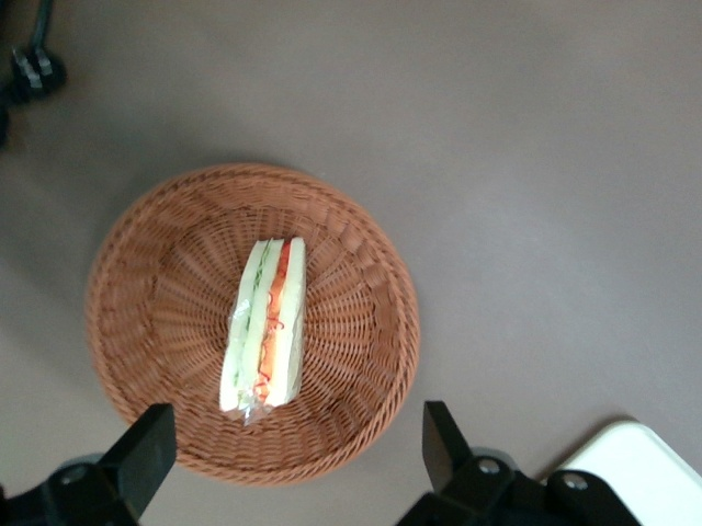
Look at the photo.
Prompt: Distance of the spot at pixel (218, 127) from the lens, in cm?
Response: 38.9 cm.

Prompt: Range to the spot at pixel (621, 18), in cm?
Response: 36.8 cm.

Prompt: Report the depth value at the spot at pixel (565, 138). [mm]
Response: 385 mm.

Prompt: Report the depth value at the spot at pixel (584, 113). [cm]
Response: 38.1 cm.

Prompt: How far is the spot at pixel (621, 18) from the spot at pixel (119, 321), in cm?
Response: 52.1 cm.

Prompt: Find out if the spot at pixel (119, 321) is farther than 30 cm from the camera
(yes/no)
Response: Yes.

